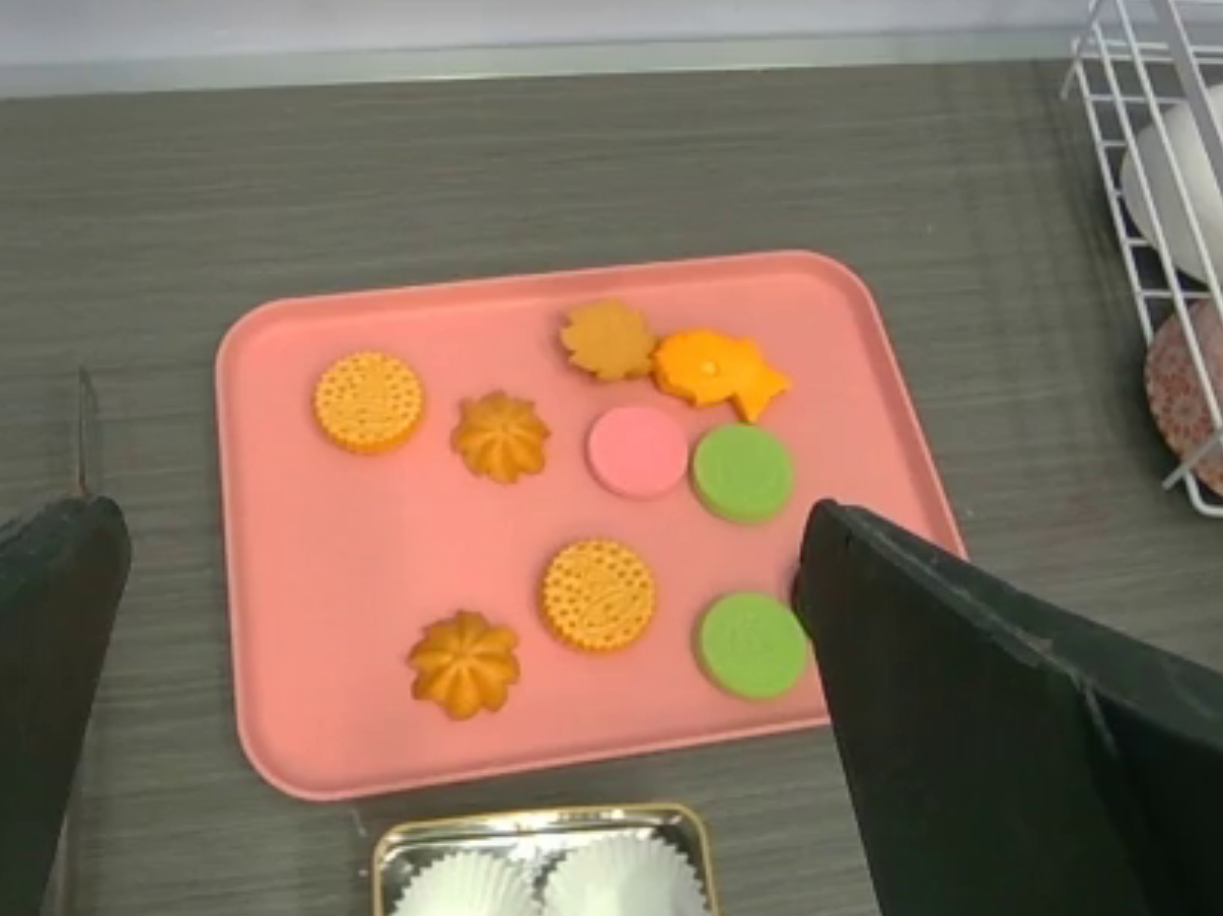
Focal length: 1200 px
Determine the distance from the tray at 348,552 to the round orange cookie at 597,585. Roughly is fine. 10 cm
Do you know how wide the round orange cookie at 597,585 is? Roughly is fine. 5 cm
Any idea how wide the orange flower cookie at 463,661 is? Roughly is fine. 4 cm
